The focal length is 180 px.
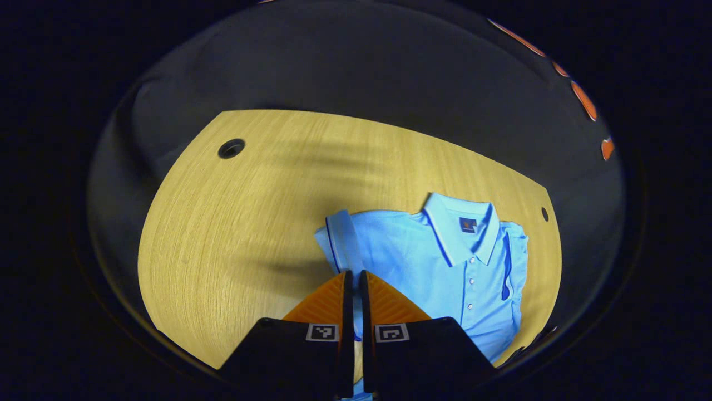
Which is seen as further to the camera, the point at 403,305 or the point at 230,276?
the point at 230,276

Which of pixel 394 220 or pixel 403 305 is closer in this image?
pixel 403 305

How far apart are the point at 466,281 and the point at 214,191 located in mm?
419

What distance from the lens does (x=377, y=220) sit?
225 millimetres

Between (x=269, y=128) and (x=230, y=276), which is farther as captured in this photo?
(x=269, y=128)

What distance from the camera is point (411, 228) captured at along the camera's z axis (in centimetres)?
22.6

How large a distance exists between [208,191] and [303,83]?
267 millimetres

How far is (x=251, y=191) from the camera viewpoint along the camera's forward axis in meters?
0.229

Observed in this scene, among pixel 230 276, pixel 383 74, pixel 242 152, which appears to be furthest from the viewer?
pixel 242 152

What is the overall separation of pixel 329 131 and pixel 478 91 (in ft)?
0.955

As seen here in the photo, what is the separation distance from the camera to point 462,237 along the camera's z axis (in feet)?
0.764

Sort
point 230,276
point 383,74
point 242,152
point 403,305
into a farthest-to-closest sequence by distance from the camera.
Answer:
point 242,152 > point 383,74 > point 230,276 > point 403,305

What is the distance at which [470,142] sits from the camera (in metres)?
0.317

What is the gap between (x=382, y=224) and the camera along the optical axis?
22.3 cm

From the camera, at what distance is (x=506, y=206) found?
290 mm

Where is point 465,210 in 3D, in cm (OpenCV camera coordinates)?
(18.5, 1.0, 25.7)

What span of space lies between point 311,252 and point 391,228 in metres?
0.106

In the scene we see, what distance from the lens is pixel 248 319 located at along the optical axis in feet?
0.486

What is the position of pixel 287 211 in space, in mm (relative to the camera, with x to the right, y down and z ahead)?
(-90, 10, 224)

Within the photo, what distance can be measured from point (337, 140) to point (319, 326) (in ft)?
0.989

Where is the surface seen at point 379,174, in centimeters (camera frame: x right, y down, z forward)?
(3.7, -5.4, 27.2)

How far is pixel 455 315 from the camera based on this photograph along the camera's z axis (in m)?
0.178

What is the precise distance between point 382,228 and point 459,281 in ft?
0.489
